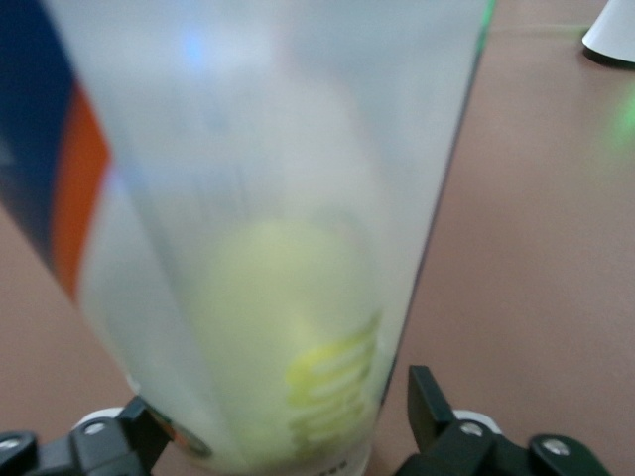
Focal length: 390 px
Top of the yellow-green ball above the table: 145 millimetres
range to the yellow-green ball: 91 millimetres
